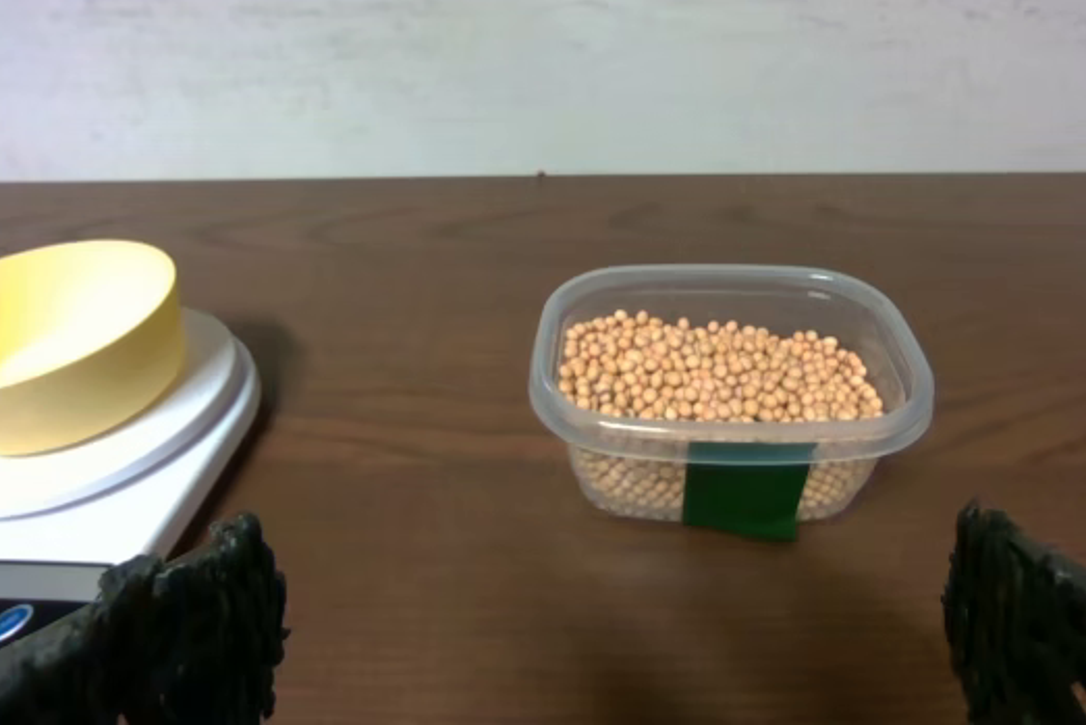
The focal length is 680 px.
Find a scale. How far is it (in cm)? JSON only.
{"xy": [57, 514], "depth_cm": 28.1}
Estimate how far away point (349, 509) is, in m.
0.312
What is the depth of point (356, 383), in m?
0.386
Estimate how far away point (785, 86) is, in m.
0.556
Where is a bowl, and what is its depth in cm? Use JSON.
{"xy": [61, 312], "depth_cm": 33.1}
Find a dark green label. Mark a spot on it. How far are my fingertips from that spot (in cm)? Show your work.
Where the fingertips would meet: pixel (599, 595), depth ≈ 9.5 cm
Dark green label: pixel (740, 495), depth ≈ 27.5 cm
Forward = object depth − fingertip depth = 27.5 − 9.5 = 18.0 cm
Right of the fingertips ≈ 5.7 cm
Down from the fingertips ≈ 2.5 cm
Straight-line distance = √(forward² + right² + down²) = √(18.0² + 5.7² + 2.5²) = 19.0 cm
